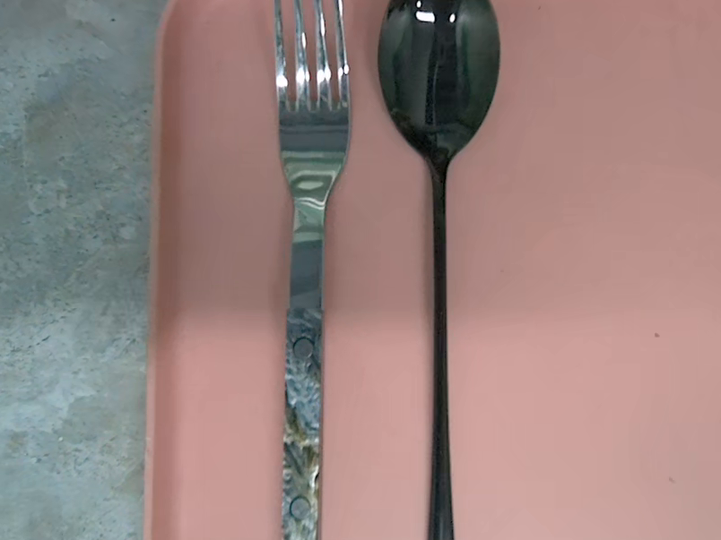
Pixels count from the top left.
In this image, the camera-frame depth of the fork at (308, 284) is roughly 198 millimeters.
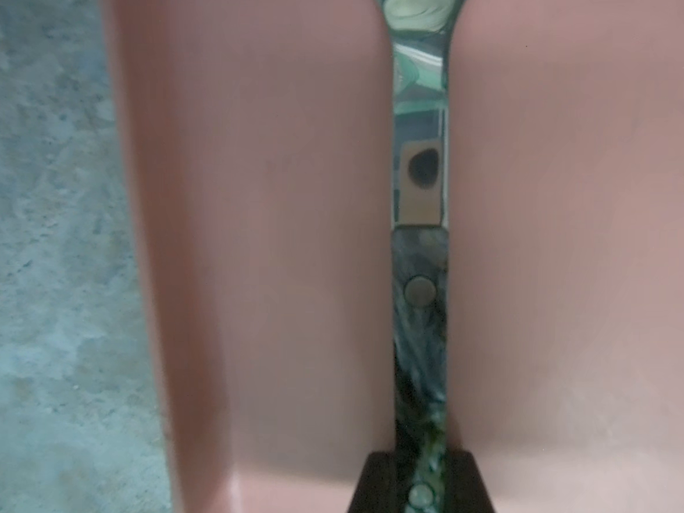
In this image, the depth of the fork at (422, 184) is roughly 79 millimeters.
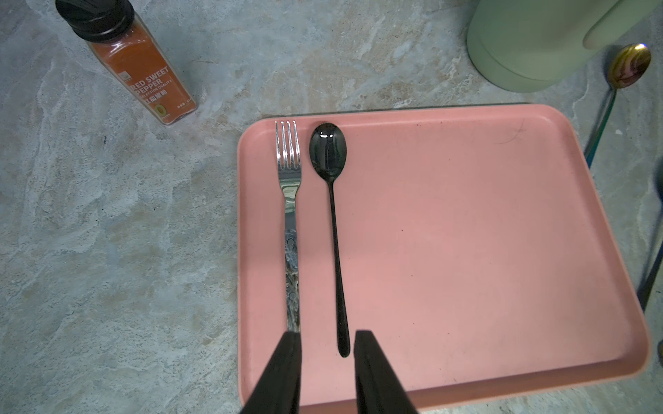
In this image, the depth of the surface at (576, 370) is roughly 213 millimeters.
